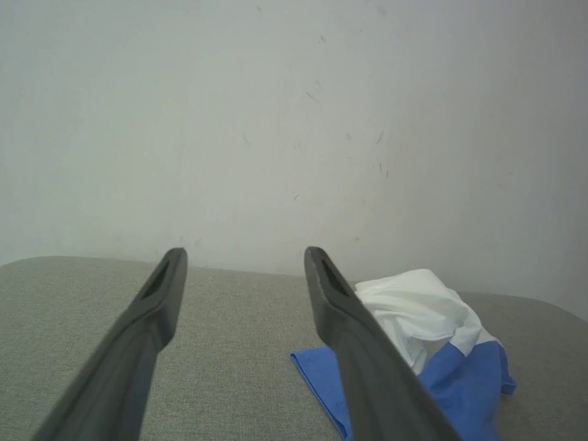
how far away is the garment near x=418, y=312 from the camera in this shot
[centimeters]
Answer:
Roughly 30 cm
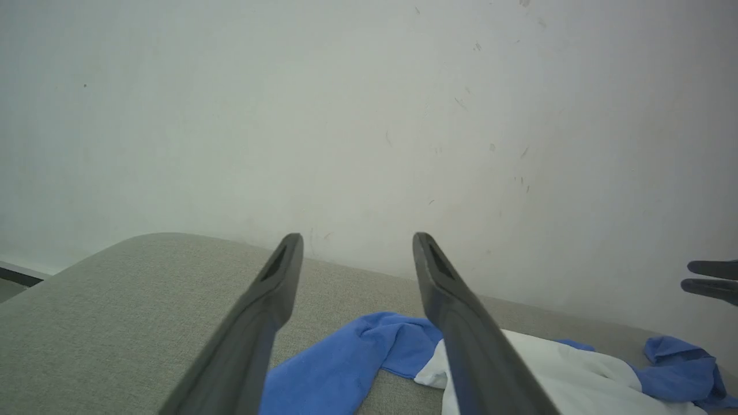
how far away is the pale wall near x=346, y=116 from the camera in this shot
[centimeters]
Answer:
Roughly 54 cm
